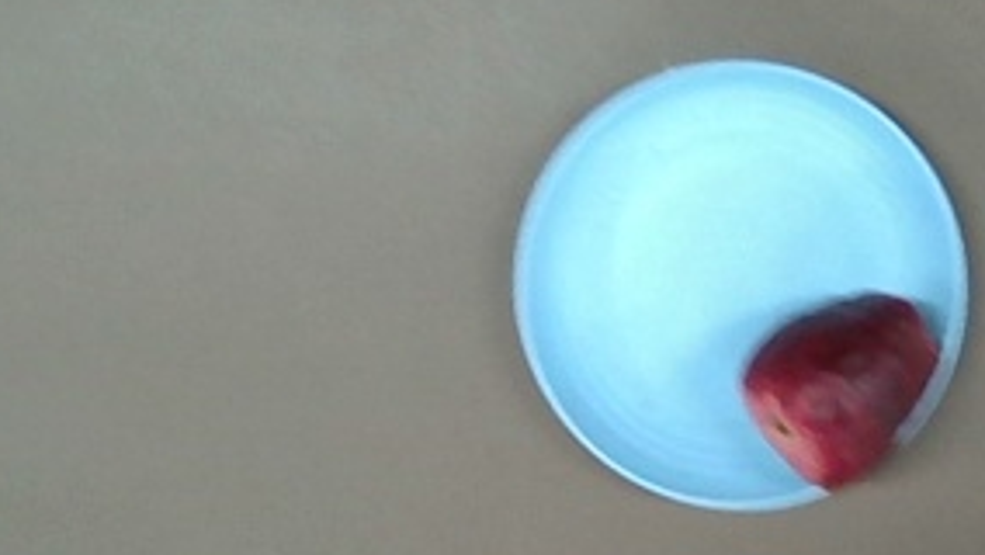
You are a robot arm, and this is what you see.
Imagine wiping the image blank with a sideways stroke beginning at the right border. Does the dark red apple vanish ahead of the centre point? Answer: yes
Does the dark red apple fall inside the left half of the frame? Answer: no
